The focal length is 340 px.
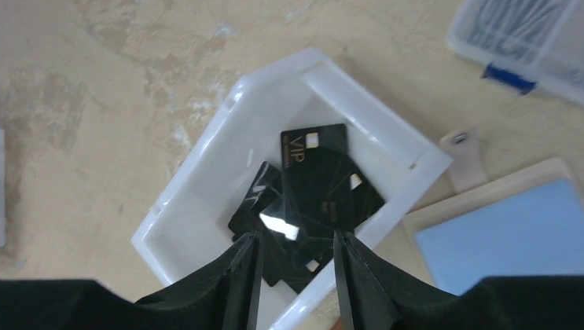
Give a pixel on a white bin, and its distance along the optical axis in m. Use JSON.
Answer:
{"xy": [200, 200], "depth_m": 0.252}

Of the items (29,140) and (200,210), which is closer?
(200,210)

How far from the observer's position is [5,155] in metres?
0.432

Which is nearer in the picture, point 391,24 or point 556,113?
point 556,113

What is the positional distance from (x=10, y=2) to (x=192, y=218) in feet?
1.298

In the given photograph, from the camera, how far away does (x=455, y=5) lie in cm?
22.5

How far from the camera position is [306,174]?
259 millimetres

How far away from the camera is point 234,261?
9.8 cm

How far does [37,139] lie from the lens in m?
0.406

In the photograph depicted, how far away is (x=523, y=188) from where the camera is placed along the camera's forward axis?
8.11 inches

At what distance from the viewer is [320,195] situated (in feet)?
0.832

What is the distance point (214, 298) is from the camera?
7.2 centimetres

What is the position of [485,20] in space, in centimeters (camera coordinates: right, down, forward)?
(11.0, -8.2, 18.8)

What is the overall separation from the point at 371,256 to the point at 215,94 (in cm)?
24.0

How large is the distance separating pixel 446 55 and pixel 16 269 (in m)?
0.529

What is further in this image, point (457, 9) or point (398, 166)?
point (457, 9)

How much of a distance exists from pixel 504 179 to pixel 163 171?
11.14 inches

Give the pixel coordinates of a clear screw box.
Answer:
[546, 36]

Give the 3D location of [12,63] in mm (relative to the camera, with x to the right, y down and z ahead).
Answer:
(-342, -125, 424)
